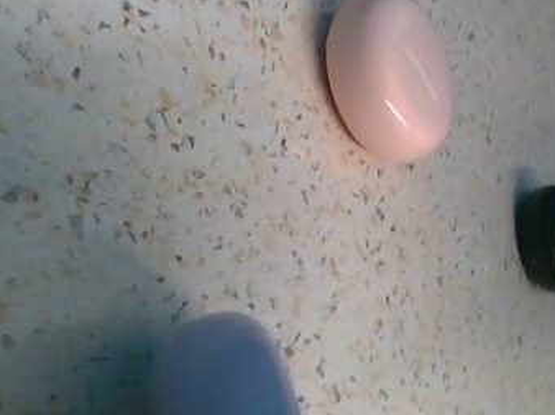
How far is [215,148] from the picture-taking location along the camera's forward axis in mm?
140

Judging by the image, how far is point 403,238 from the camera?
197 millimetres

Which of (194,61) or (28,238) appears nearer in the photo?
(28,238)

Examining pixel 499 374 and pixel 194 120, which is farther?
pixel 499 374

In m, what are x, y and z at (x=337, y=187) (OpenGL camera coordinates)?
(0.016, 0.005, -0.173)

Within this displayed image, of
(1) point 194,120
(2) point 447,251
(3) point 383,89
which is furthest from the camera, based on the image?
(2) point 447,251

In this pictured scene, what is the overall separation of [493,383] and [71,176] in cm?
18.2

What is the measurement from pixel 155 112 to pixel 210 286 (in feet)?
0.120

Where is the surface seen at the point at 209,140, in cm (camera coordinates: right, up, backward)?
(-1.4, 1.4, -13.9)

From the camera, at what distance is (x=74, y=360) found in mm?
106

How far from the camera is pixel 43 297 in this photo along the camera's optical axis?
10.4 cm

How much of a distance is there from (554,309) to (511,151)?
0.081 m

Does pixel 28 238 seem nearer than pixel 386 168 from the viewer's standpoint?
Yes

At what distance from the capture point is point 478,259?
239 millimetres

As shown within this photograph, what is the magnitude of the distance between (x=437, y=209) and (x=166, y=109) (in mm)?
118

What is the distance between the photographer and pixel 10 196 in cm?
10.3

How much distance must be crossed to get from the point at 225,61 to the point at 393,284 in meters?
0.082

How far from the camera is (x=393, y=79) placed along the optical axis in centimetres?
16.8

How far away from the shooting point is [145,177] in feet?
0.407

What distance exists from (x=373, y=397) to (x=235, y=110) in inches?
3.33

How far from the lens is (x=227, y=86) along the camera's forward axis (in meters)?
0.146

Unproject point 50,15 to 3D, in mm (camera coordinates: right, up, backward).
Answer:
(-39, 33, -115)

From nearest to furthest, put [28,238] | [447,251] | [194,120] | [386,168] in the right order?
[28,238] → [194,120] → [386,168] → [447,251]
